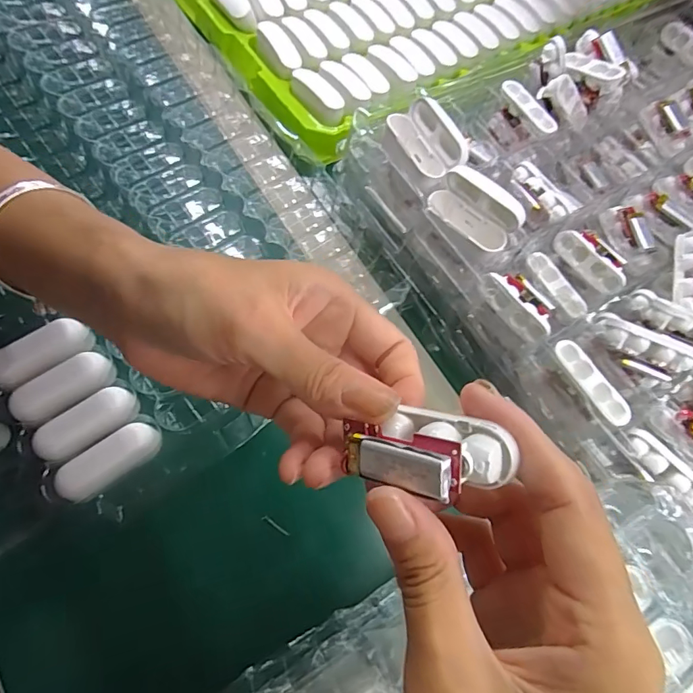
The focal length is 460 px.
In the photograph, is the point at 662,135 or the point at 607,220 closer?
the point at 607,220

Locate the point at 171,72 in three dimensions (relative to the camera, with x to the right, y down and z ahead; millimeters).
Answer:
(-174, -273, 456)

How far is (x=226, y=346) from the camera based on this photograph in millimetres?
159

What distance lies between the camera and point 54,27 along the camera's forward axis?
0.457 metres

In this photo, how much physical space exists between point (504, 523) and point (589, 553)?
4.6 cm

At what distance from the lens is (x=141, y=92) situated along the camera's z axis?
1.436 feet

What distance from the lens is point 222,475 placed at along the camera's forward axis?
1.052 feet

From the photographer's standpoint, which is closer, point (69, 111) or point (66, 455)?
point (66, 455)

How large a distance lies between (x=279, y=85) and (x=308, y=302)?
1.181 ft

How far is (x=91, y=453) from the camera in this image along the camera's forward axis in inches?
11.35

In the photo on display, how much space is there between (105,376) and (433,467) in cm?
26.5

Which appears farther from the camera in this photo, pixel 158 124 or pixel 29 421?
pixel 158 124

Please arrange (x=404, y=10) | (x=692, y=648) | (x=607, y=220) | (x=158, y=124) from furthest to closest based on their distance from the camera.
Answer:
(x=404, y=10), (x=158, y=124), (x=607, y=220), (x=692, y=648)

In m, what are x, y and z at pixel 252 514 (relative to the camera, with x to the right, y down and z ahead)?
(-0.065, 0.116, 0.315)

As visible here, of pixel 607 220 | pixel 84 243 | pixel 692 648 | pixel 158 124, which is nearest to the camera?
pixel 84 243

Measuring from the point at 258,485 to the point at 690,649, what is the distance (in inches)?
10.38

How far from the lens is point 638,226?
1.205 ft

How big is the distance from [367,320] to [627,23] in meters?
0.513

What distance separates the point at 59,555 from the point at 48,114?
0.371 metres

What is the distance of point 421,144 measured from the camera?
357 mm

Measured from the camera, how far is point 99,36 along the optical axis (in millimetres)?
447

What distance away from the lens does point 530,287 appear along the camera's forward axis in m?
0.334

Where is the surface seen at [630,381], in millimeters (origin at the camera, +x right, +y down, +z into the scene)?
(194, 24, 314)
